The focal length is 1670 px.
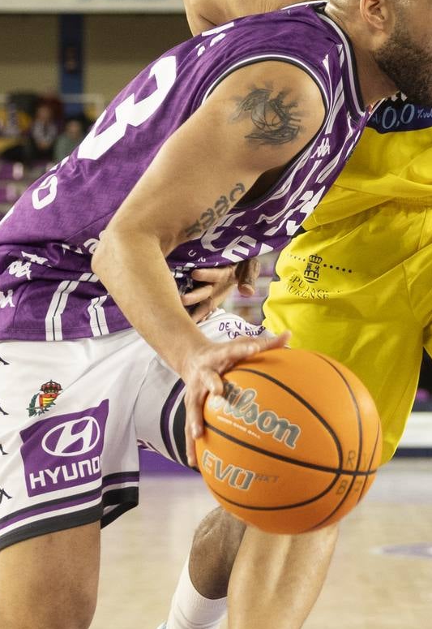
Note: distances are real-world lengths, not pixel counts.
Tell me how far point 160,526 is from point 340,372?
24.5 feet

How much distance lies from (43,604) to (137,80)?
1.04 m

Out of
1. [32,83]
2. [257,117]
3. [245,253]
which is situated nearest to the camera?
[257,117]

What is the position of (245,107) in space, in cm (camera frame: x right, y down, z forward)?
(5, -36, 287)

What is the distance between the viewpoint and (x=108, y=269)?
2.87 meters

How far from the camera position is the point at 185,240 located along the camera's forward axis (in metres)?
2.92

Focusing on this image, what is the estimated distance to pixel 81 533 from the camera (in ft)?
10.7

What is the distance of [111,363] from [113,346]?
4cm

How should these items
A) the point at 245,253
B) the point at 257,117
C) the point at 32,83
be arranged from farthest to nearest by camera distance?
the point at 32,83 → the point at 245,253 → the point at 257,117

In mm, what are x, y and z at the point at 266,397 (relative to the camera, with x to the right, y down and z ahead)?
(83, 136, 2758)

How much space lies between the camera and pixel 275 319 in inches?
150

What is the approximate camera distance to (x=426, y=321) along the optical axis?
3.70m

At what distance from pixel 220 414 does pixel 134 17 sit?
76.9ft

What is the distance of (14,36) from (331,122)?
23495mm

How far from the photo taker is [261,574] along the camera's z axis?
3434mm

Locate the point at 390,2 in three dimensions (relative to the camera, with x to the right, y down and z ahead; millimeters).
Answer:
(327, -585, 3094)

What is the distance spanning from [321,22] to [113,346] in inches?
30.9

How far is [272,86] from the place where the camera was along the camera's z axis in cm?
289

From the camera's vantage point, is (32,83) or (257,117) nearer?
(257,117)

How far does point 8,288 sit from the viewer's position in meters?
3.40

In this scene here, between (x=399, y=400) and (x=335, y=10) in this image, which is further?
(x=399, y=400)

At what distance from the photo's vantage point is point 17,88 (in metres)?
25.9
